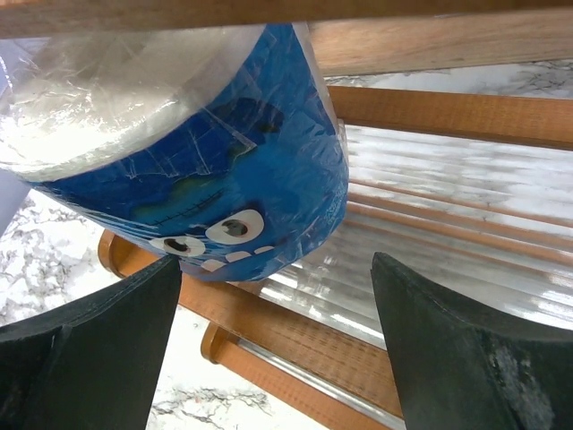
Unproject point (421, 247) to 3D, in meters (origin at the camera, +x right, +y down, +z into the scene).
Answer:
(0.114, 0.027, 0.303)

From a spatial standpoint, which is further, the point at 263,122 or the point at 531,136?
the point at 531,136

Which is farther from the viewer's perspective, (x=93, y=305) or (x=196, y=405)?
(x=196, y=405)

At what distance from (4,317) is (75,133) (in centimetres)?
53.3

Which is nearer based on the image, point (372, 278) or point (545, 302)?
point (372, 278)

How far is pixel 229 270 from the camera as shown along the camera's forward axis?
0.155 m

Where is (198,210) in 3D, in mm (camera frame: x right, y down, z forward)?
(-30, -2, 115)

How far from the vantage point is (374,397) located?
0.127 meters

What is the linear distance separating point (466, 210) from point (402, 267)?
214mm

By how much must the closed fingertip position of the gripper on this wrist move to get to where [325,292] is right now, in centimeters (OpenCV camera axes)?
(3.9, 4.9, 16.9)

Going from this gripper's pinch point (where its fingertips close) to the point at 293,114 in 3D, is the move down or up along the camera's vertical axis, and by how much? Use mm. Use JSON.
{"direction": "up", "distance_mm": 53}

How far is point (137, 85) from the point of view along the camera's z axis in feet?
0.300

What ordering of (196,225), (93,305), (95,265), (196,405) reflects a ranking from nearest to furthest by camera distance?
(93,305) → (196,225) → (196,405) → (95,265)

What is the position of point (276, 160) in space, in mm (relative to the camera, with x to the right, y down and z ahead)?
(-4, -19, 119)

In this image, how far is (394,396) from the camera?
125 mm

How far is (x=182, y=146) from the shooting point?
0.095 m

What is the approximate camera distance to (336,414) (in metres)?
0.250

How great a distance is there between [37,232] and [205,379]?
1.285 feet

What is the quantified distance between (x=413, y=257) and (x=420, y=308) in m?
0.220

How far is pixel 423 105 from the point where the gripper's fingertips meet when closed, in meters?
0.107

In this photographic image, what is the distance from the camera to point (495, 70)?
0.350 metres

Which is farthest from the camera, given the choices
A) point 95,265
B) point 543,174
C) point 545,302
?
point 95,265

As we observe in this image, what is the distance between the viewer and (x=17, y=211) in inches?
22.90

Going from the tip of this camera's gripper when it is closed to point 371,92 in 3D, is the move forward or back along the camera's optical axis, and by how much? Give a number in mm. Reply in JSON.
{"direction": "forward", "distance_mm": 39}

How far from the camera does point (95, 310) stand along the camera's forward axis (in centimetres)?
8.9

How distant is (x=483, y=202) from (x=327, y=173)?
0.706ft

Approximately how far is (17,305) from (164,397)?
0.969 ft
